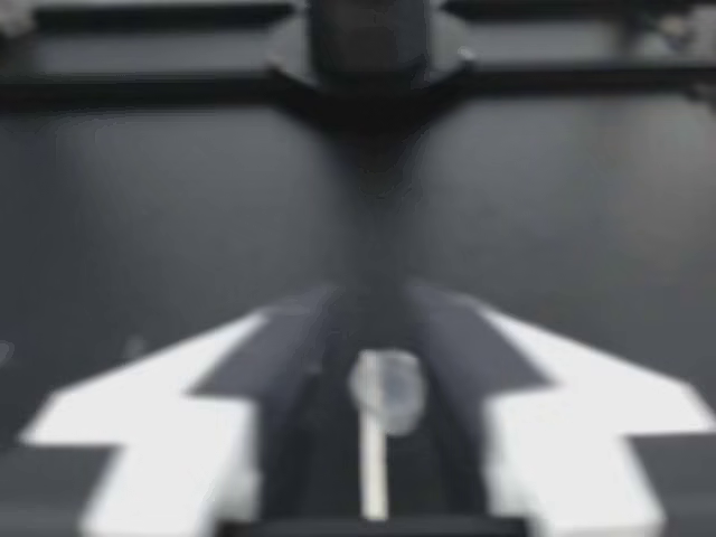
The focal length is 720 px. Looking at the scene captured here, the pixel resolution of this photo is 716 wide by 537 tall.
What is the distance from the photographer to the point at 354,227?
56.9 centimetres

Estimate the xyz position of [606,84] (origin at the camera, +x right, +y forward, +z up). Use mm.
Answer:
(228, 718, 182)

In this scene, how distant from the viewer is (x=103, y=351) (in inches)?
19.02

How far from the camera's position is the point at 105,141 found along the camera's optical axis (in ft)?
2.21

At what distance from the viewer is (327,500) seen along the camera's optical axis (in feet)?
1.30

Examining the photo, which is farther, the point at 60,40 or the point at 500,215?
the point at 60,40

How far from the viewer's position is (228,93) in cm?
73.0

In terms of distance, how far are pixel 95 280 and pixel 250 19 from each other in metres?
0.45

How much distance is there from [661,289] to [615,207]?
94 millimetres

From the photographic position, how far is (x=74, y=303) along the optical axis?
51.8 cm

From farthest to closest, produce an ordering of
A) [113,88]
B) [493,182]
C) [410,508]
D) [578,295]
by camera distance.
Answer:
[113,88]
[493,182]
[578,295]
[410,508]

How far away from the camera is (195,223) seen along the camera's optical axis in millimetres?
580

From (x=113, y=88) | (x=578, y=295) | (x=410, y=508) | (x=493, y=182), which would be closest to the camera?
(x=410, y=508)

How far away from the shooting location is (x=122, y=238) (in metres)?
0.57

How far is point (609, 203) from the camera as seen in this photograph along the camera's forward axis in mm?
580

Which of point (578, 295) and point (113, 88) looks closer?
point (578, 295)

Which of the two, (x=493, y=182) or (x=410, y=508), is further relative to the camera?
(x=493, y=182)

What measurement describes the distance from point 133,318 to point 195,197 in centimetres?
13.9

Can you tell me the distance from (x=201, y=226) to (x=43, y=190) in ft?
0.52

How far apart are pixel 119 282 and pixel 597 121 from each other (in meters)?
0.45

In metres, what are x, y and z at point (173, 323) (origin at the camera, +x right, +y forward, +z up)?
(-0.144, 0.500, -0.042)

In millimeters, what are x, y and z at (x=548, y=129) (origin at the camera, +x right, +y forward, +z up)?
(156, 662, 126)

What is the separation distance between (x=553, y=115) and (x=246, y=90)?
0.31 metres
